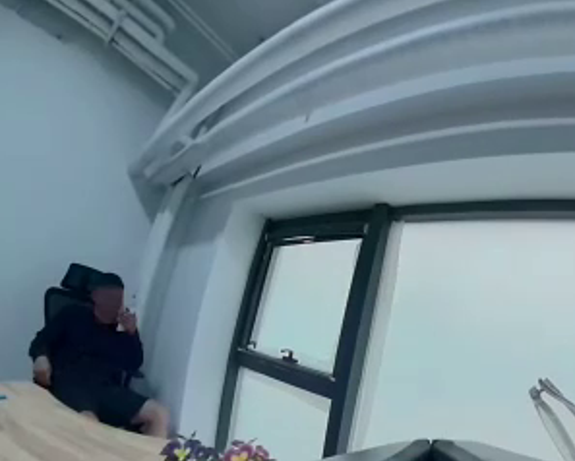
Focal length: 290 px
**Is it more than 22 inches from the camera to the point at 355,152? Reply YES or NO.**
YES

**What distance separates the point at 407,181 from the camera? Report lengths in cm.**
111.9 centimetres

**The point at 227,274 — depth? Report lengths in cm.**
187.4 centimetres

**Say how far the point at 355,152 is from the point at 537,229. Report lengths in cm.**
84.7 centimetres

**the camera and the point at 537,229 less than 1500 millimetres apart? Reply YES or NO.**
YES

